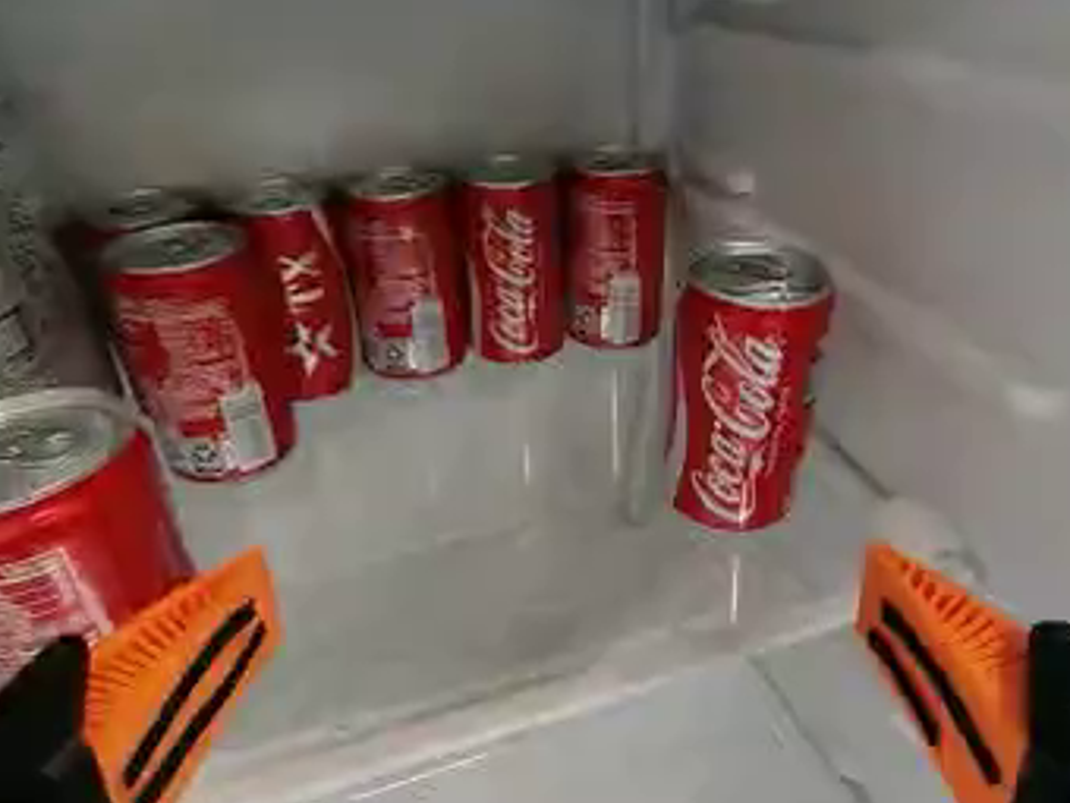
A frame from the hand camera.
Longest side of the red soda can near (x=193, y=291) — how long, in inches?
It comes to about 4.3 in.

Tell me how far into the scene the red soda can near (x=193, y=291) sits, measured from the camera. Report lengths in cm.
Estimated at 29.1 cm.

